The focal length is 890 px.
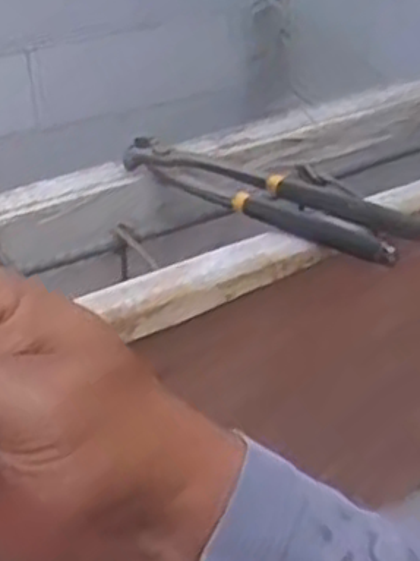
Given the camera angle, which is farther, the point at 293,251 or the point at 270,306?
the point at 270,306

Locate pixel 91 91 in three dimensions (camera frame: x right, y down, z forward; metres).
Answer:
(-0.289, -0.461, 2.171)

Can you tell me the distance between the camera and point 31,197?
2.001ft

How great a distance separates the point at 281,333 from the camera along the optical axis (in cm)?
63.4

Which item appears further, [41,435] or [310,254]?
[310,254]

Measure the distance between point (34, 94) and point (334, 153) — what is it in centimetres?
155.5

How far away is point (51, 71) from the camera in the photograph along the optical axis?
2108mm

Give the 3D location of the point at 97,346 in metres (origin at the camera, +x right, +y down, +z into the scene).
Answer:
(-0.036, 0.021, 0.290)

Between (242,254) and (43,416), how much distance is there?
27.1 cm

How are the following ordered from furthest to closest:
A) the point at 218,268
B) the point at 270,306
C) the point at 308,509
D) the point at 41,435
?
the point at 270,306
the point at 218,268
the point at 308,509
the point at 41,435

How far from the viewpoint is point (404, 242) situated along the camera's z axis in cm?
54.7

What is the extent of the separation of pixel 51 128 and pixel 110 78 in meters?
0.186

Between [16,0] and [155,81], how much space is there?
395 millimetres

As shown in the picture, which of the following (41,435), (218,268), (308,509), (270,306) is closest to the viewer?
(41,435)

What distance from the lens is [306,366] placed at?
27.23 inches

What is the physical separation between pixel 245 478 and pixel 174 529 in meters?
0.028

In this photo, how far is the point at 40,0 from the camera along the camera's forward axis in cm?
201.1

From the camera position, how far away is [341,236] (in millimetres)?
518

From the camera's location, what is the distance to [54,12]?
2.037m

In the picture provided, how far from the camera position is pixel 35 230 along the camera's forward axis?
59.5 cm

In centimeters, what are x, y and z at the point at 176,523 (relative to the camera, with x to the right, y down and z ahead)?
(-1.1, 8.0, 30.8)

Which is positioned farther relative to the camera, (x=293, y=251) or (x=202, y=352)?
(x=202, y=352)
